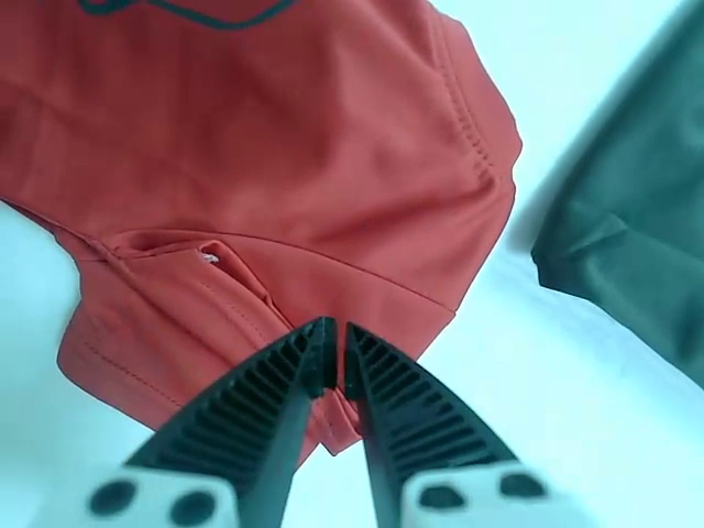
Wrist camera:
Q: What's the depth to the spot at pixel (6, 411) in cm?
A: 20.4 centimetres
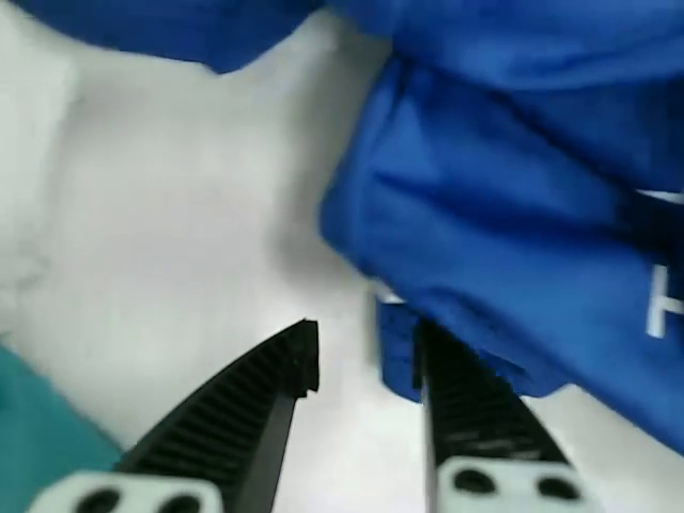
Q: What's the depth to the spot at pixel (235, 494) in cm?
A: 7.5 centimetres
